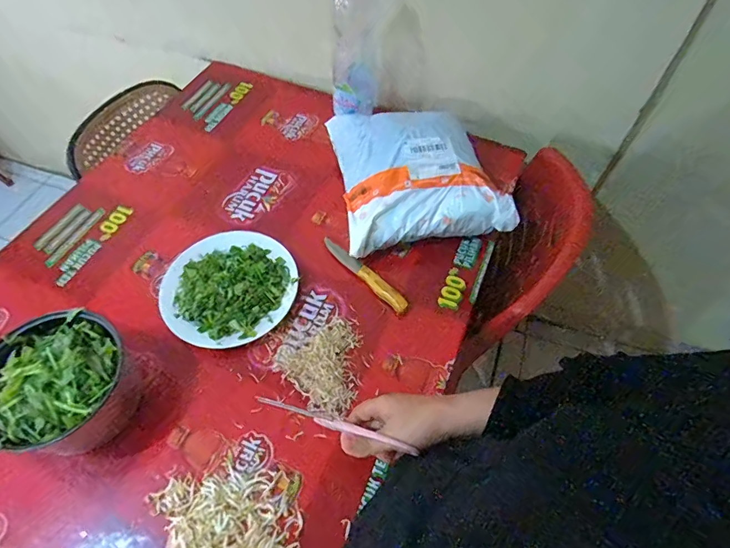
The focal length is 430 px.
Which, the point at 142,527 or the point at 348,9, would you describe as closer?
the point at 142,527

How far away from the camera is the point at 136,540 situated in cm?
52.6

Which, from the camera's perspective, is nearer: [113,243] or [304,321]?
[304,321]

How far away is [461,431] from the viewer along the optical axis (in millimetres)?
418

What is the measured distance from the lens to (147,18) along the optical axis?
3.692 ft

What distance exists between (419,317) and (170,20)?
1023mm

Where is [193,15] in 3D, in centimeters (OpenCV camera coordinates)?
(-43.8, -66.0, 108.9)

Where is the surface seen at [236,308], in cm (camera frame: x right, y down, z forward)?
(-20.1, 5.3, 66.4)

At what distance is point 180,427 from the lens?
1.981 ft

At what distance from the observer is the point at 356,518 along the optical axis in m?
0.54

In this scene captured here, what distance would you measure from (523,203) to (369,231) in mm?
357

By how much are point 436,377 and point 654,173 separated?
2.119ft

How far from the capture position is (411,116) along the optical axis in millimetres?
775

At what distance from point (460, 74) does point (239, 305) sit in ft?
2.16

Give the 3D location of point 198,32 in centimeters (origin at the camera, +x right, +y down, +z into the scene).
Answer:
(-43.4, -62.9, 111.2)

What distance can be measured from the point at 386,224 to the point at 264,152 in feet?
1.19

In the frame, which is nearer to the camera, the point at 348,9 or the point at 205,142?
the point at 348,9

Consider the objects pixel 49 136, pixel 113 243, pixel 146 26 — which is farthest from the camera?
pixel 49 136

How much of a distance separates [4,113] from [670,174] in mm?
2017

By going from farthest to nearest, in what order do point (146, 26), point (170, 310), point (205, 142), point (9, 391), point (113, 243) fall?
point (146, 26) → point (205, 142) → point (113, 243) → point (170, 310) → point (9, 391)

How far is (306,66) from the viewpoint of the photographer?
3.655ft

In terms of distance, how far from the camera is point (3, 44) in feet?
4.25

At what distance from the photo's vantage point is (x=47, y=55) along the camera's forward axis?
128.7 centimetres
